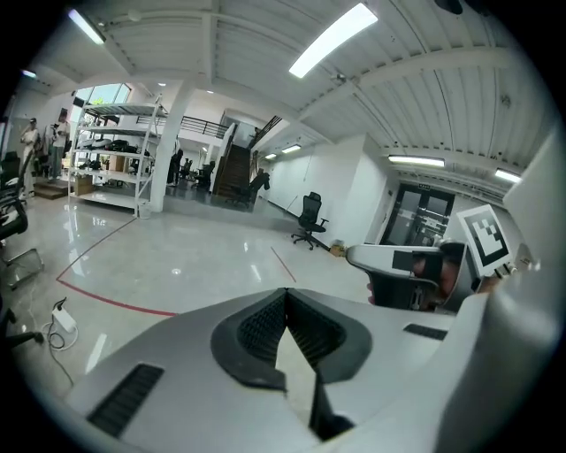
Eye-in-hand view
Distance of the office chair near x=309, y=223 from camera < 6 m?

yes

Pixel x=378, y=241 or the staircase near x=234, y=168: which one is farther away from the camera?

staircase near x=234, y=168

Straight-line distance, the office chair near x=309, y=223 to the staircase near x=234, y=168 in m? No need to be exact.

4.7

Please tell me the depth of pixel x=218, y=269 as seen from the camera. Report lengths in m. No need to be exact.

1.3

How far is pixel x=218, y=269 located from pixel x=181, y=311 in m? No need to be exact.

0.6

Calculate the distance from pixel x=244, y=128 to pixel x=305, y=182. Report lengths in m. No need to be exact.

6.2

what is the distance from camera to pixel x=244, y=128 minus the distance to pixel x=181, y=311
Report lengths in m. No need to be exact.

6.2

